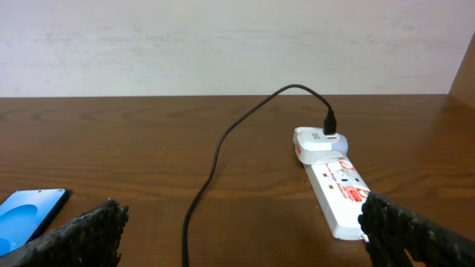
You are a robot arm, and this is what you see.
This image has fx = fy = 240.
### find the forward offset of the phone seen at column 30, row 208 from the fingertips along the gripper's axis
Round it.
Something like 16 cm.

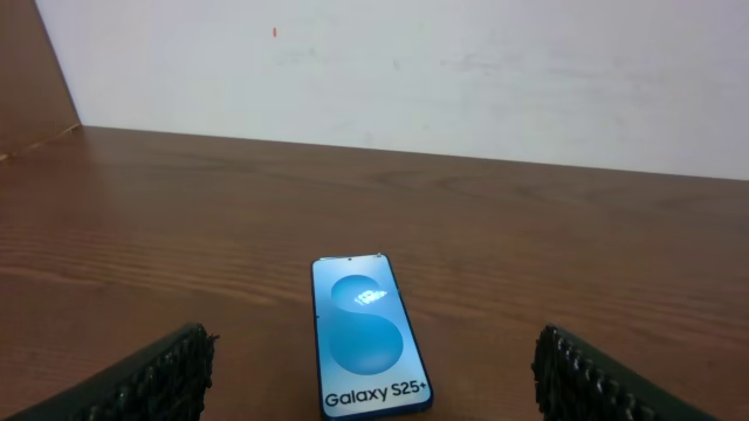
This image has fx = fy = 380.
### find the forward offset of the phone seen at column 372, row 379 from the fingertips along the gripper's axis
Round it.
Something like 11 cm.

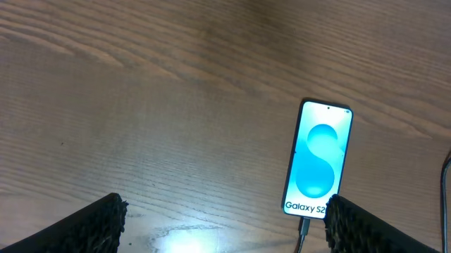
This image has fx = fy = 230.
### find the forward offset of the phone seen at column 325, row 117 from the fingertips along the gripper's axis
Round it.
Something like 21 cm.

